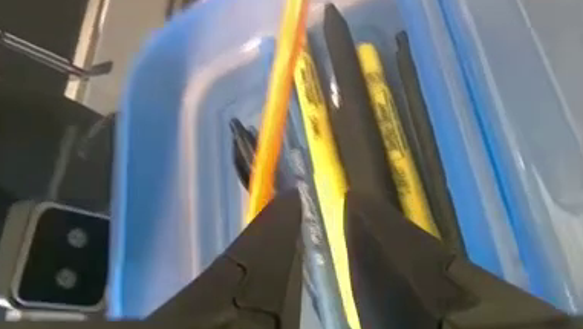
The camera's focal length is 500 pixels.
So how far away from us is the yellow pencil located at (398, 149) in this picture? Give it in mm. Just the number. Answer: 168
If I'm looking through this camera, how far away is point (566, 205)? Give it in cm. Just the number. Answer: 13.9
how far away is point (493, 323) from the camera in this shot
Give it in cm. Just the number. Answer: 5.6
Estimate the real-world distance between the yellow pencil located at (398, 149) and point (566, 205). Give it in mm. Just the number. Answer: 53
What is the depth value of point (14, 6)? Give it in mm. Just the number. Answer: 1901
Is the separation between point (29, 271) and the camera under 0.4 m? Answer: Yes.
